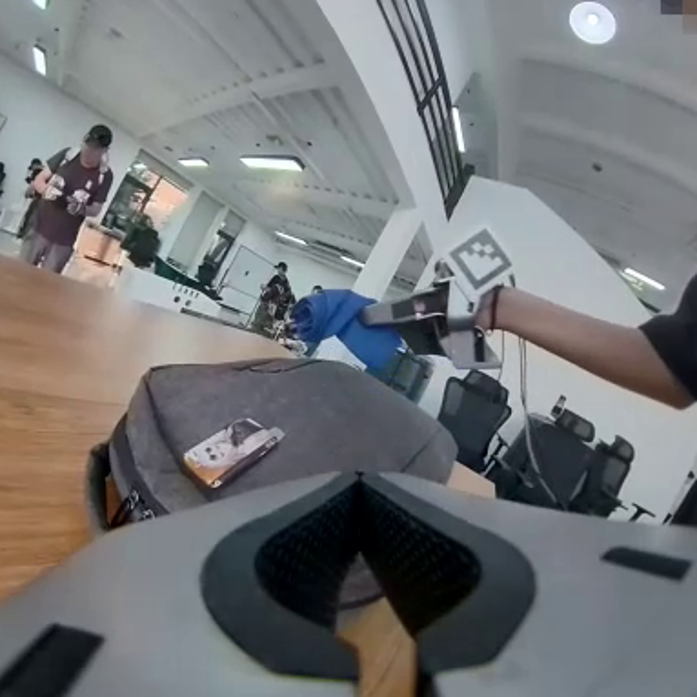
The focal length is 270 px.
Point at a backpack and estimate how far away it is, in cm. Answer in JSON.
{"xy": [341, 421], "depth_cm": 26.6}
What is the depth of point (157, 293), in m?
3.218
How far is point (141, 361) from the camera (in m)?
0.392
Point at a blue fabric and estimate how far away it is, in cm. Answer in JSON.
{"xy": [324, 315], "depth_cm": 35.7}
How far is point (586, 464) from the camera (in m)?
1.594
